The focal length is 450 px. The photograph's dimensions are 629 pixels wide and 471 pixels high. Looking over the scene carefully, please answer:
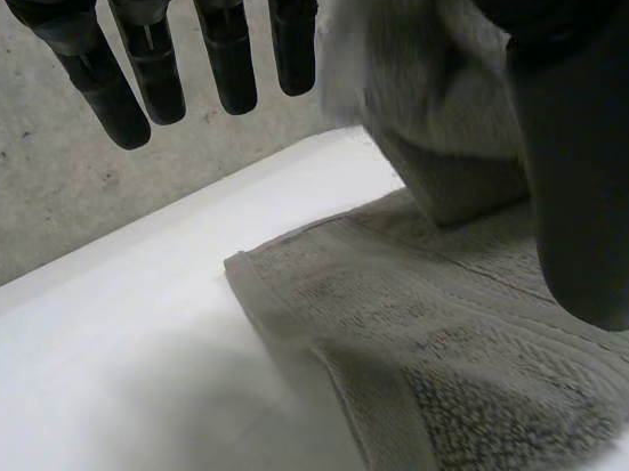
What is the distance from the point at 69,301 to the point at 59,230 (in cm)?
19.6

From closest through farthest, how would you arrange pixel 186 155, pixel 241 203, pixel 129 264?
pixel 129 264 → pixel 241 203 → pixel 186 155

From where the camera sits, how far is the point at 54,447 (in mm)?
261

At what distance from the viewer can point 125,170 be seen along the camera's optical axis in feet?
2.205

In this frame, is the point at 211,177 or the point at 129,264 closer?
the point at 129,264

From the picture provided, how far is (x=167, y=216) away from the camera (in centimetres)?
66.3

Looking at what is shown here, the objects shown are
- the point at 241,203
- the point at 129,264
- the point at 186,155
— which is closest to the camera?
the point at 129,264

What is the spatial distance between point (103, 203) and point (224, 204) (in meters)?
0.184

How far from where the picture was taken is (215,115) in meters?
0.781

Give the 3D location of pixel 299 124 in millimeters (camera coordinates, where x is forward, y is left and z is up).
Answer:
(921, 31, 227)

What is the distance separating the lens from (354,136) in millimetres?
819

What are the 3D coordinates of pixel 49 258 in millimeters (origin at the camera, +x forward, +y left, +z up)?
(600, 364, -31)

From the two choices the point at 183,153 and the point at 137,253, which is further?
the point at 183,153

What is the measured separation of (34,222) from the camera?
23.18 inches

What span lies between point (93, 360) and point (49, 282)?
0.239m

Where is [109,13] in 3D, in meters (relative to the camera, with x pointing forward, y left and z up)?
(0.644, 0.301, 0.327)

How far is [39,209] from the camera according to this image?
59.2cm

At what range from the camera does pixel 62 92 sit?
60.8 cm

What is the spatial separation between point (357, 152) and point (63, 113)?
43.3 centimetres

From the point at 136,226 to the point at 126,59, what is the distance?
25.4cm

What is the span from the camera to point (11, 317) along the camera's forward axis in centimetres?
45.5

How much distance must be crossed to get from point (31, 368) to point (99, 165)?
0.373 meters
